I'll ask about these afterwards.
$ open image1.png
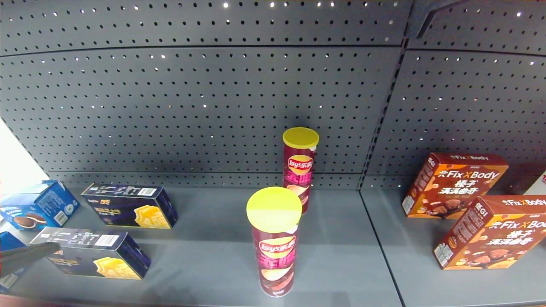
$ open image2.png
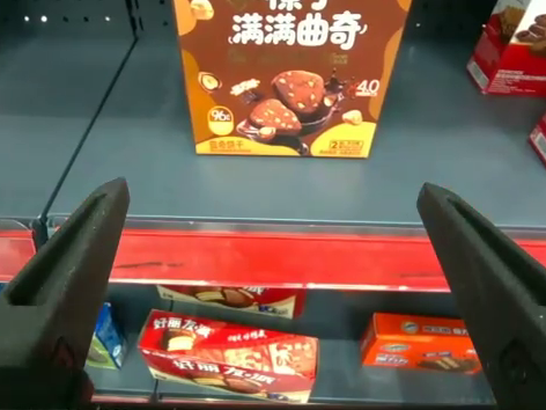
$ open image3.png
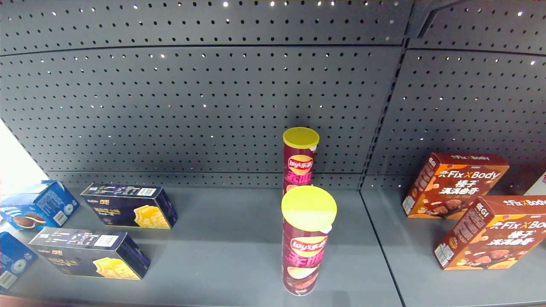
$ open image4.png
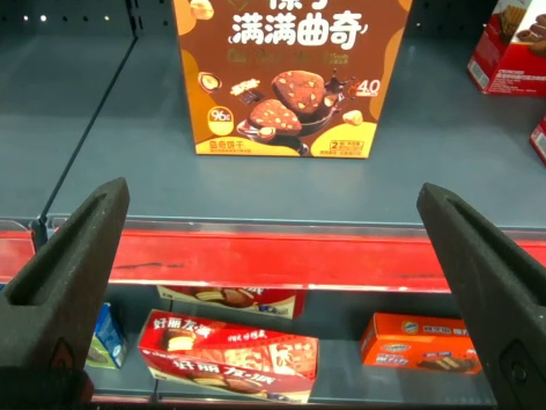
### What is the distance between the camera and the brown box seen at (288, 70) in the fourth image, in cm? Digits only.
24.6

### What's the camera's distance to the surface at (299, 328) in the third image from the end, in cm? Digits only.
64.9

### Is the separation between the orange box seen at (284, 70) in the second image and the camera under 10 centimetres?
No.

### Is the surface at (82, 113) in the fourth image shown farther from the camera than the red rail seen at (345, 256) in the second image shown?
Yes.

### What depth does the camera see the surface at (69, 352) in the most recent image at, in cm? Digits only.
7.7

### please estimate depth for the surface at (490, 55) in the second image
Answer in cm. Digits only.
36.5

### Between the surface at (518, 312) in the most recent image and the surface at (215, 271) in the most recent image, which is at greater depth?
surface at (215, 271) in the most recent image

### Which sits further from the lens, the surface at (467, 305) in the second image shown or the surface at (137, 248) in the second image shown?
surface at (137, 248) in the second image shown

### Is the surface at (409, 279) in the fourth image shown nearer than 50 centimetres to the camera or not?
Yes.

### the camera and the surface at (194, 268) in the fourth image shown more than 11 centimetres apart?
Yes.

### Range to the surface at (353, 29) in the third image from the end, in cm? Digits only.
22.6

